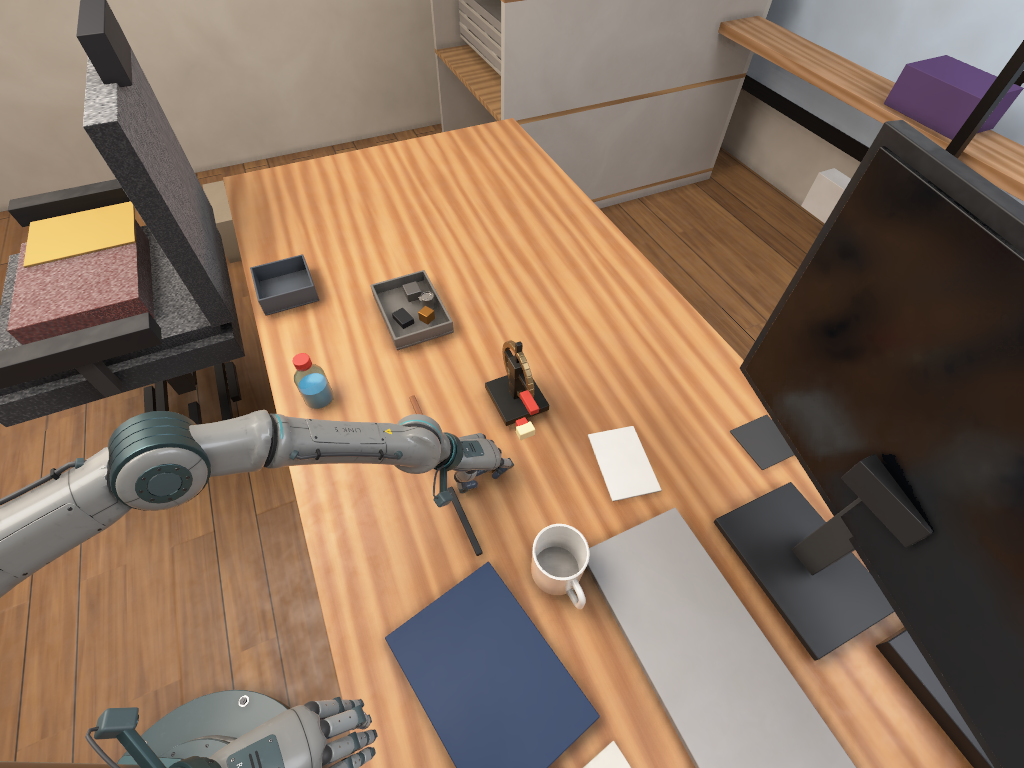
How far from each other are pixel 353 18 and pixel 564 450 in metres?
2.84

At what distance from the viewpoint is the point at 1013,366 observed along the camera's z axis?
1.658 ft

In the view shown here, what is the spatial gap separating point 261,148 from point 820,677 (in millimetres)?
3462

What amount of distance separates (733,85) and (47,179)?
356.2cm

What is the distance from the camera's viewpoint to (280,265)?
1.29 metres

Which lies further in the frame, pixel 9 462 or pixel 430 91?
pixel 430 91

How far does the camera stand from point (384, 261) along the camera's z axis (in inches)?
53.89

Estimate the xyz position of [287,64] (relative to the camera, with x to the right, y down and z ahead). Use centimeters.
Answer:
(-120.5, -171.5, 274.8)

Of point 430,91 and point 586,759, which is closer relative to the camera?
point 586,759

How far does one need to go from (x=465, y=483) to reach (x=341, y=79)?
9.453 feet

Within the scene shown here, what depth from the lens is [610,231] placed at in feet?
4.81

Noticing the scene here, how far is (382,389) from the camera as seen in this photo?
111.2 centimetres

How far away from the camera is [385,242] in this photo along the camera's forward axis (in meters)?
1.42

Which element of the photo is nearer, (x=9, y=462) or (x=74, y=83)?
(x=9, y=462)

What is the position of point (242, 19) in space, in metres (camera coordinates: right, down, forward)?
(-1.332, -1.802, 2.532)

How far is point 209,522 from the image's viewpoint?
169.2 cm

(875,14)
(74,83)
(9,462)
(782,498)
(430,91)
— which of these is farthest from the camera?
(430,91)

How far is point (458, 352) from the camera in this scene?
1.18 metres

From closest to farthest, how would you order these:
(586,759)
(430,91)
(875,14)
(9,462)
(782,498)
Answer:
1. (586,759)
2. (782,498)
3. (9,462)
4. (875,14)
5. (430,91)

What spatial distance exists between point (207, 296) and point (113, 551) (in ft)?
3.10

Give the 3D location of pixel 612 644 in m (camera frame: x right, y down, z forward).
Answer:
(0.160, 0.415, 0.816)

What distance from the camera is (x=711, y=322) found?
2.29 m

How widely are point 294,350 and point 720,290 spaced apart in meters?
1.98
